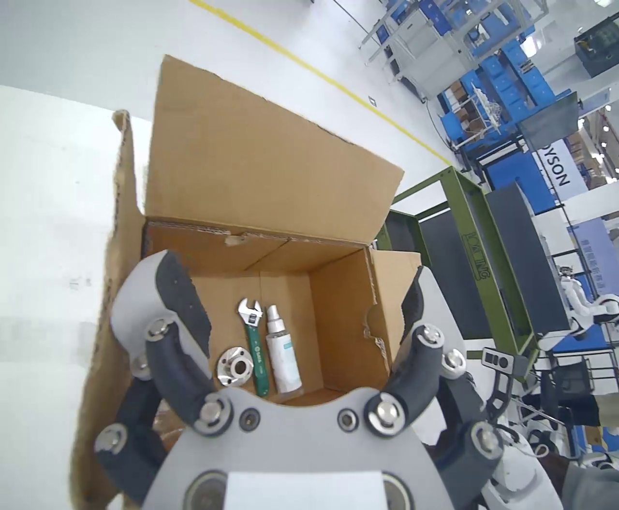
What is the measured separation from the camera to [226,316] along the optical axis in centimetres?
36.0

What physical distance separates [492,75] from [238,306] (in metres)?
5.87

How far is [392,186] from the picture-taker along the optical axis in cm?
33.2

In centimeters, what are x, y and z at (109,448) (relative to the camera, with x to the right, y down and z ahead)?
(-5.6, 5.6, 6.1)

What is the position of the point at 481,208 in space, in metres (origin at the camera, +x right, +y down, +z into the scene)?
(0.801, -0.218, 1.004)

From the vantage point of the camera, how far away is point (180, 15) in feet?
4.18

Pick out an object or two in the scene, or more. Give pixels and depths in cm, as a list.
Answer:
- flange (233,368): 32.8 cm
- bottle (281,355): 34.9 cm
- wrench (254,345): 36.0 cm

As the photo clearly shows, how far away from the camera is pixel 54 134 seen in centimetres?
29.2

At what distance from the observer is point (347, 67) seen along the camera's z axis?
96.80 inches

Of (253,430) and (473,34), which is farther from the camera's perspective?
(473,34)

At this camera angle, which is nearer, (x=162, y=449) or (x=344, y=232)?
(x=162, y=449)

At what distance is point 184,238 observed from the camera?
237mm

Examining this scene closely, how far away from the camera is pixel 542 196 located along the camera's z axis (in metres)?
3.91

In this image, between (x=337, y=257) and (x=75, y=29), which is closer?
(x=337, y=257)

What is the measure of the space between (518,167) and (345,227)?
5.79 meters

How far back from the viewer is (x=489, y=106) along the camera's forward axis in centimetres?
393.7

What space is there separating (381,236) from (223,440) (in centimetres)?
106.2

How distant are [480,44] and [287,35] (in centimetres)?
358.4
